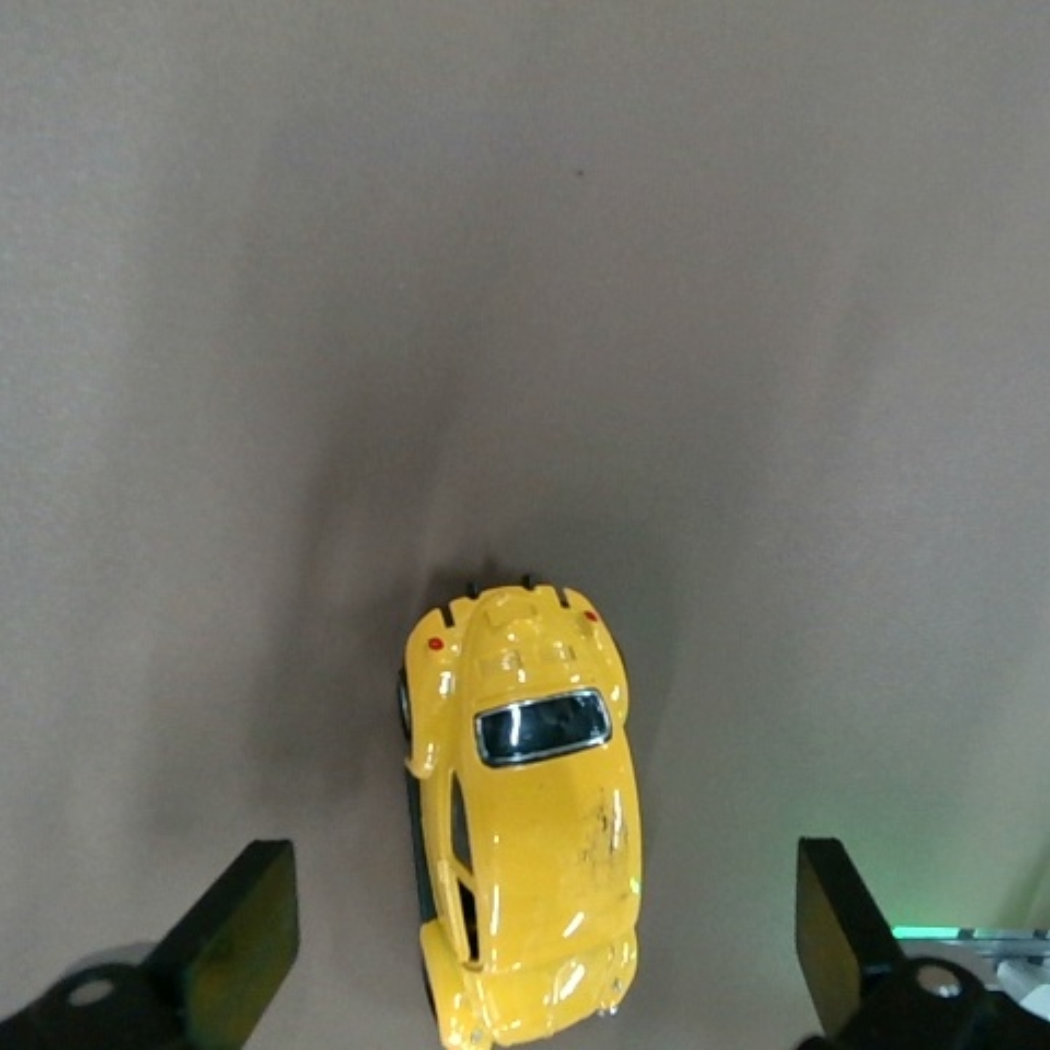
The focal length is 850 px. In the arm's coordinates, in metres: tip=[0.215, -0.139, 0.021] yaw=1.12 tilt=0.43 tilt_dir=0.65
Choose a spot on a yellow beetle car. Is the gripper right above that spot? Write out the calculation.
Yellow beetle car: pixel (528, 843)
Spot straight below the gripper: (548, 855)
Gap right in the picture ~ -0.005 m
Gap up in the picture ~ 0.005 m
Picture right, in the arm's axes = (cos(yaw), sin(yaw)) = (cos(1.12), sin(1.12)) = (0.436, 0.900)
Picture up, in the arm's axes = (-sin(yaw), cos(yaw)) = (-0.900, 0.436)
Move = gap right * picture right + gap up * picture up = -0.005 * (0.436, 0.900) + 0.005 * (-0.900, 0.436) = (-0.007, -0.002) m
Target = tip + move = (0.215, -0.139) + (-0.007, -0.002) = (0.208, -0.141) m
Distance to move = sqrt((-0.007)**2 + (-0.002)**2) = 0.007 m
Lined up (within 0.02 m)? 0.007 < 0.02, so yes
